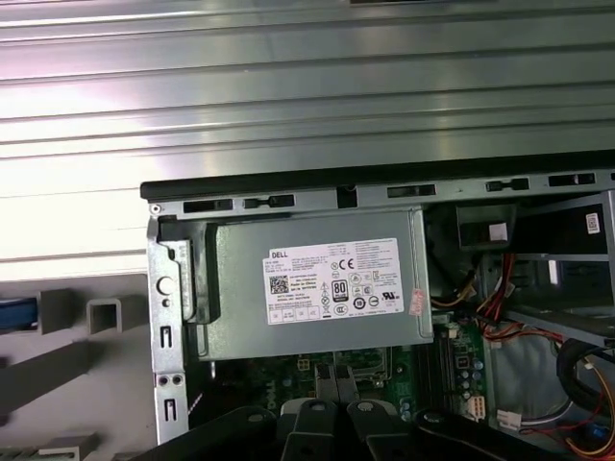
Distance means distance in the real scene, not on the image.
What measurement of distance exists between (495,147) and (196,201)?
1.034ft

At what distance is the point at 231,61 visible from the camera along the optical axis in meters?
0.383

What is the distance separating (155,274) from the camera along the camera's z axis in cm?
20.0

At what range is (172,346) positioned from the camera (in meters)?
0.198

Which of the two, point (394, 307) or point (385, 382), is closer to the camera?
point (394, 307)

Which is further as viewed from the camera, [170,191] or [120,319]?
[120,319]

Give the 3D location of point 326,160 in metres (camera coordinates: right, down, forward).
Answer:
(0.019, -0.075, 0.380)

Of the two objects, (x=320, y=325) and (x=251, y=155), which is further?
(x=251, y=155)

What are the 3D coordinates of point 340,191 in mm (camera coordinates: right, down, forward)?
(18, -24, 209)

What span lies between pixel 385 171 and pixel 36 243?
1.161 feet

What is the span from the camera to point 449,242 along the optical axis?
14.53 inches

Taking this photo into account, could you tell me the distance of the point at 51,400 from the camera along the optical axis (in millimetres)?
357

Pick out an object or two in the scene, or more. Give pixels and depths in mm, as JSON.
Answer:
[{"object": "disk", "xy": [17, 313], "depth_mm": 308}, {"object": "grey fixture", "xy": [97, 318], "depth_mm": 331}]

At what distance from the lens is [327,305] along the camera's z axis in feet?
0.706

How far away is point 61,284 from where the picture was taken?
365 millimetres

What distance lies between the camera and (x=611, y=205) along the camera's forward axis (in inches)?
8.42

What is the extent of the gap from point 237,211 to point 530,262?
300 millimetres

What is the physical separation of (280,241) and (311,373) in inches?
7.00
